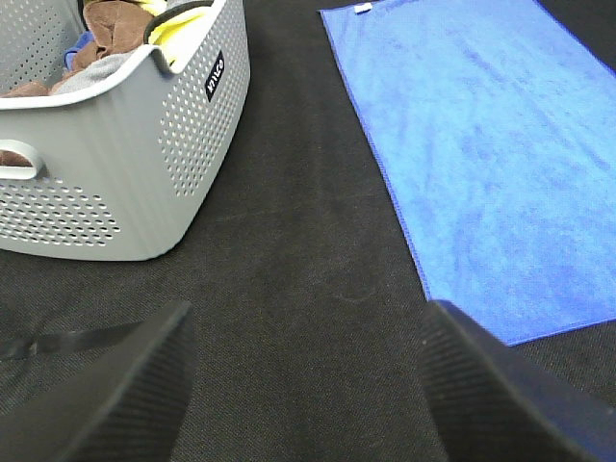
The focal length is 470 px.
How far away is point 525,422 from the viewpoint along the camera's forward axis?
0.071 meters

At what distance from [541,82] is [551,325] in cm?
34.1

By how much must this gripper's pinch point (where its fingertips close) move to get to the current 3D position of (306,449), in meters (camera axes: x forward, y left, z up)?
(0.210, 0.000, -0.133)

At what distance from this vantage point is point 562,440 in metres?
0.063

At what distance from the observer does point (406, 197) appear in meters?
0.480

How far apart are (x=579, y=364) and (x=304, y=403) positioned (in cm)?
21.1

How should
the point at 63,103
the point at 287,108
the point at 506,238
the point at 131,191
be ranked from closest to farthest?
the point at 63,103 < the point at 131,191 < the point at 506,238 < the point at 287,108

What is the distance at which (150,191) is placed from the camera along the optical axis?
379 millimetres

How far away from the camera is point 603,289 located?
0.407 m

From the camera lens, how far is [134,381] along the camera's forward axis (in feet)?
0.270

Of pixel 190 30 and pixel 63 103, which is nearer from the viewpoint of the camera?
pixel 63 103

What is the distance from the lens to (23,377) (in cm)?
36.9

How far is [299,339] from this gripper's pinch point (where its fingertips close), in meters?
0.272

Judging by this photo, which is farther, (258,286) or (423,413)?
(258,286)

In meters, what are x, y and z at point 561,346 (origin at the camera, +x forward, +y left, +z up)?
(0.374, -0.199, -0.107)

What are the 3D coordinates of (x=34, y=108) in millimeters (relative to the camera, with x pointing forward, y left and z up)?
(297, 169, 63)

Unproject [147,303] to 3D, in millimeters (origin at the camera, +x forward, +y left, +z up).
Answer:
(408, 136, -80)

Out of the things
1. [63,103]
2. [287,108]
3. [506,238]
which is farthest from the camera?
[287,108]

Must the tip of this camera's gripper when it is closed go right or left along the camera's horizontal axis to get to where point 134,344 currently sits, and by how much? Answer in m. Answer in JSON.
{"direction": "left", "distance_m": 0.034}

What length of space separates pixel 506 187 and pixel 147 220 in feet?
1.142

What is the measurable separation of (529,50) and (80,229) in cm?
59.2

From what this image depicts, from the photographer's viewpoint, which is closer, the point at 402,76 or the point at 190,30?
the point at 190,30

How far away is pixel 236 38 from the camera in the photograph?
20.15 inches

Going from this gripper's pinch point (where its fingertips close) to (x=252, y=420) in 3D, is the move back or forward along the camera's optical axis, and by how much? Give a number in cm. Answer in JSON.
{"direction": "forward", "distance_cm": 22.3}

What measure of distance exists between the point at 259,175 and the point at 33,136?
0.749 ft

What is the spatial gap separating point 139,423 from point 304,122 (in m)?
0.496

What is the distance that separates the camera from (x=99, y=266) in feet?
1.431
